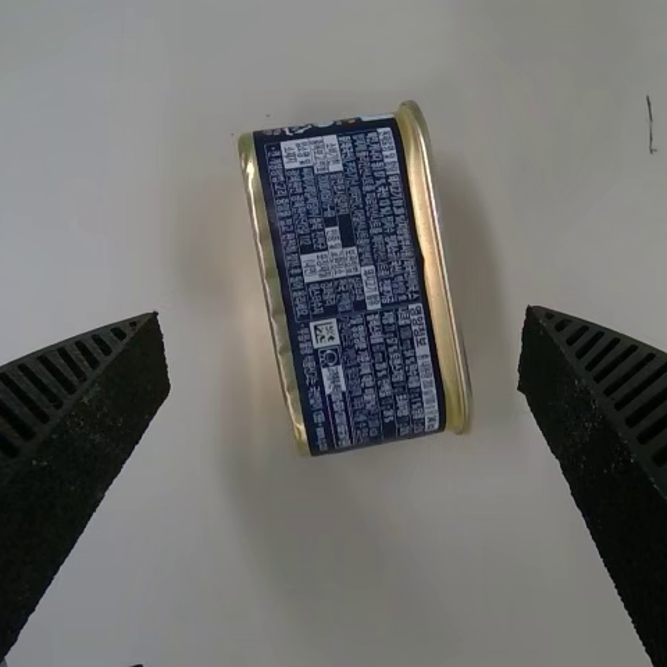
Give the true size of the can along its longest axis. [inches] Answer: About 3.4 inches.
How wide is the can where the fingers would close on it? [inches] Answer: About 1.9 inches.
